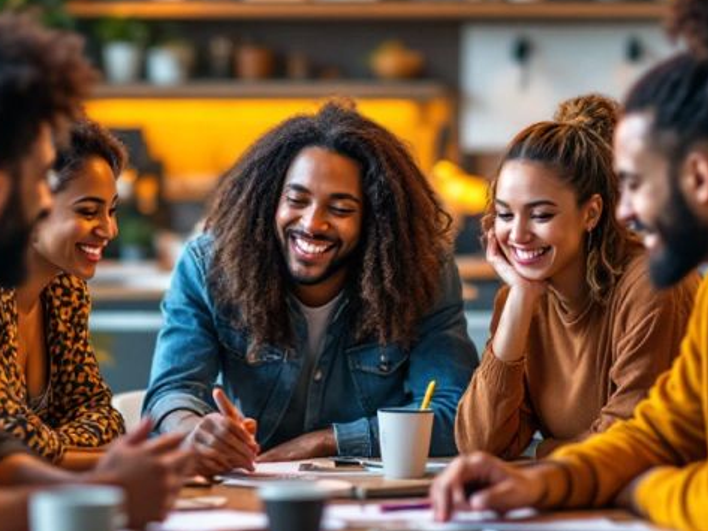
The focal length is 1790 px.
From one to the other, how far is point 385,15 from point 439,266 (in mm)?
4302

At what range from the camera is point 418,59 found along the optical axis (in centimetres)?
734

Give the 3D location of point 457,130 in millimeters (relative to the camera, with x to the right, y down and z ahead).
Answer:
(425, -555, 7402)

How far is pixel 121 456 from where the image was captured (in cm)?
190

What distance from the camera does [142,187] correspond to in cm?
731

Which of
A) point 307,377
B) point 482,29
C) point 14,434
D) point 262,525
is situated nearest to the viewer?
point 262,525

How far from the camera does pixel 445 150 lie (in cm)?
738

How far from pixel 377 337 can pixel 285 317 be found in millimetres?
162

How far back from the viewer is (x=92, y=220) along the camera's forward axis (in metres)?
2.86

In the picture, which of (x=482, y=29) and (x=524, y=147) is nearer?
(x=524, y=147)

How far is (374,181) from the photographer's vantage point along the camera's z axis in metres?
3.07

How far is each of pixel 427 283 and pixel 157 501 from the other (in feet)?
4.13

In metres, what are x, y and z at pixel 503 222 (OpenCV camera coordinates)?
(0.24, -0.07, 2.84)

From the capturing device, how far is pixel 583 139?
2.87 metres

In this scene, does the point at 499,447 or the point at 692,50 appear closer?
the point at 692,50

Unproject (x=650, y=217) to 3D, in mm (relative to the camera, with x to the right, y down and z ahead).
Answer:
(334, -54, 2037)

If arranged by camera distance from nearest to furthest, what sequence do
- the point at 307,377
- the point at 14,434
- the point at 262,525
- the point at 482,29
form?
the point at 262,525 < the point at 14,434 < the point at 307,377 < the point at 482,29

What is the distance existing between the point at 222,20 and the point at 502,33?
1154mm

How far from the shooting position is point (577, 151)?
2.85 metres

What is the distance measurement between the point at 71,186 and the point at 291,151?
0.44 metres

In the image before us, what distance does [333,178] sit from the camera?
9.93 ft

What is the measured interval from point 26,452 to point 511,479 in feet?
1.98

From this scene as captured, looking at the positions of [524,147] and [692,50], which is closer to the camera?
[692,50]
